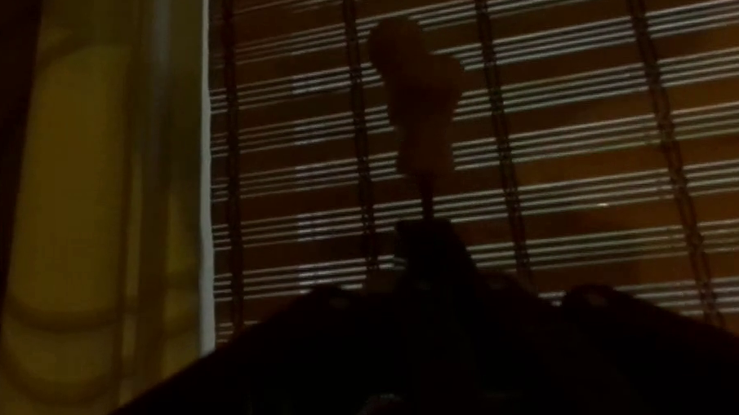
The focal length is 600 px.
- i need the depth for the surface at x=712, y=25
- 22.2cm
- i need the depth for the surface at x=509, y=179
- 22.5cm
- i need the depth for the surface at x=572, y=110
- 22.5cm
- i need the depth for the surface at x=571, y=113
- 22.5cm
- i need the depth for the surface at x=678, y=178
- 21.5cm
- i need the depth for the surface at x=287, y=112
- 24.9cm
